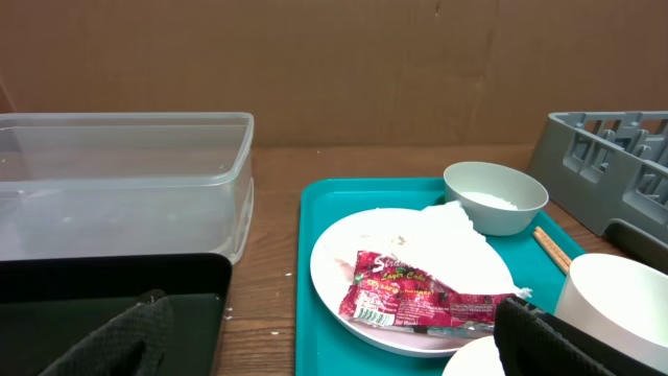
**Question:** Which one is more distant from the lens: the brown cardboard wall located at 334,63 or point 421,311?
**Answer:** the brown cardboard wall located at 334,63

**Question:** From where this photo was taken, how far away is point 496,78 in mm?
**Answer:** approx. 587 millimetres

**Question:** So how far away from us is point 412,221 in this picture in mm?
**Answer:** approx. 374 millimetres

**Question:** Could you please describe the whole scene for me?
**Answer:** A teal tray sits on a brown wooden surface, holding a white plate with a red wrapper and a crumpled white napkin, along with a bowl, brown sticks and other white dishes. To the left are a clear plastic container and a black bin, and to the right is a grey plastic rack or basket. A plain brown panel stands behind everything, and dark gripper fingers show at the bottom edge.

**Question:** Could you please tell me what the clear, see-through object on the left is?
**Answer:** It is an empty-looking clear plastic container.

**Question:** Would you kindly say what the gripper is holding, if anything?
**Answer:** Nothing; it appears empty.

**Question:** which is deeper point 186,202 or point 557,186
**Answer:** point 557,186

